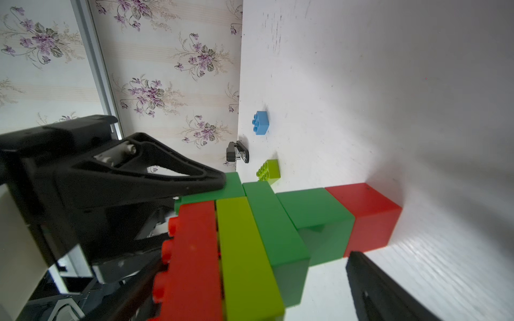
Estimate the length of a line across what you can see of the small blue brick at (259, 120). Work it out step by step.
Actual size: about 4.2 cm
Opposite edges: (258, 111), (262, 134)
Size in the image = sqrt((262 - 258)^2 + (134 - 111)^2) = 23 px
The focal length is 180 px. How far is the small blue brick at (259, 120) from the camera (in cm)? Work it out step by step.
Distance from the camera = focal length * actual size / size in the image = 180 * 4.2 / 23 = 32.9 cm
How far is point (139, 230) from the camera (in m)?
0.124
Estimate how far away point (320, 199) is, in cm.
11.7
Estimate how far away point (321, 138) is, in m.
0.188
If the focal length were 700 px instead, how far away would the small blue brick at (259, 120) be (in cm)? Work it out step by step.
Distance from the camera = focal length * actual size / size in the image = 700 * 4.2 / 23 = 127.8 cm
